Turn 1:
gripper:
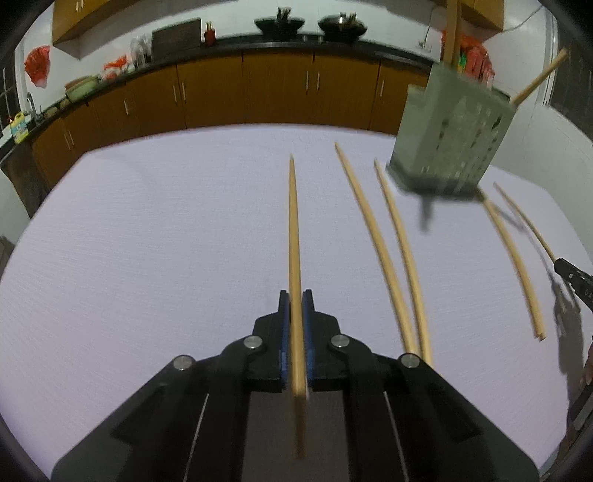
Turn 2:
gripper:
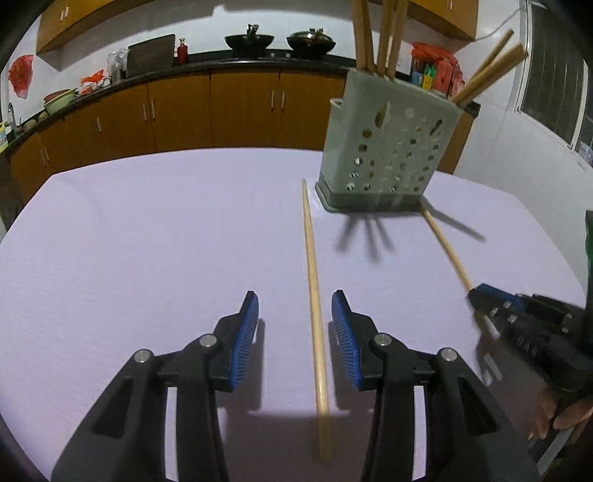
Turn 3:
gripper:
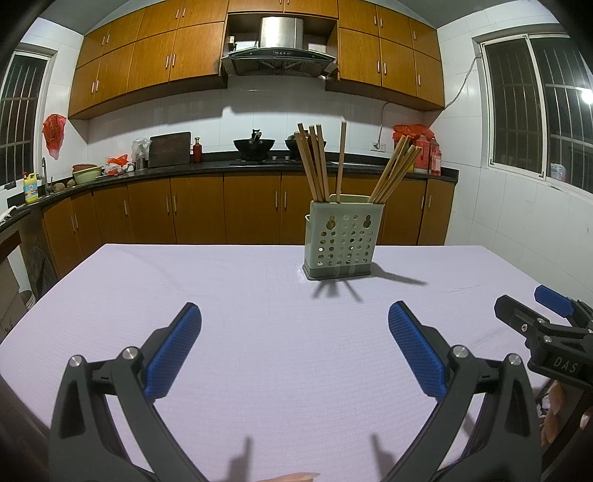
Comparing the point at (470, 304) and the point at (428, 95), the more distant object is the point at (428, 95).
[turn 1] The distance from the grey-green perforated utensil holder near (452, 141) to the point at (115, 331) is three hundred thirty-six millimetres.
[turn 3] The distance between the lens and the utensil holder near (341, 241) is three hundred ninety-nine millimetres.
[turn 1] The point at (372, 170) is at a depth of two hundred fifty-one millimetres.
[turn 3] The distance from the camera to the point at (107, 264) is four hundred four millimetres.
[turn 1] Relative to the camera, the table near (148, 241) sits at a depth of one hundred sixty-eight millimetres.
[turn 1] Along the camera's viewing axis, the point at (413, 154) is one hundred ninety-seven millimetres out.
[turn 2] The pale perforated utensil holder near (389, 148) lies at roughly one hundred ninety-two millimetres from the camera.
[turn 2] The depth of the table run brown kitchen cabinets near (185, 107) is one thousand twenty-four millimetres.
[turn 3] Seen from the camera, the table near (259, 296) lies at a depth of three hundred sixty millimetres.
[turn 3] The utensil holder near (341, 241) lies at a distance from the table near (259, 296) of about one hundred seventy-one millimetres.
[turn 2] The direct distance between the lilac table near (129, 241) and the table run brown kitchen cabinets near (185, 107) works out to one thousand two hundred thirty-six millimetres.
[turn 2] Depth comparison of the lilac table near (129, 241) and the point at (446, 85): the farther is the point at (446, 85).
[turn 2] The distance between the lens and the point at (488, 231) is two hundred sixty-four millimetres.
